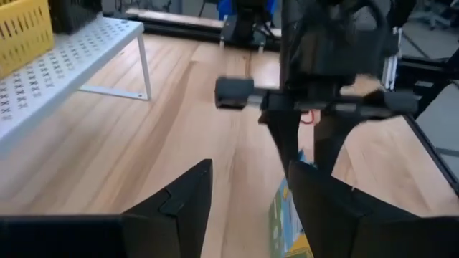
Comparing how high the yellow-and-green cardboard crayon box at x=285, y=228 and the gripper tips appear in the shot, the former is lower.
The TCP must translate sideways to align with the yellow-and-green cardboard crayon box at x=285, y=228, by 42 mm right.
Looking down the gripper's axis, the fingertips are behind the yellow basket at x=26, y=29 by 148 mm.
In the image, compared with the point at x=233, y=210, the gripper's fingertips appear higher.
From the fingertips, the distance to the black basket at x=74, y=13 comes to 319 mm.
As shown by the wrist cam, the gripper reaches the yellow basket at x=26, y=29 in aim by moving up.
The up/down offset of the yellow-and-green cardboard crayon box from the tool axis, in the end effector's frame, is 109 mm down.
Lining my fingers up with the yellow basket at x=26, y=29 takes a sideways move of 211 mm left.
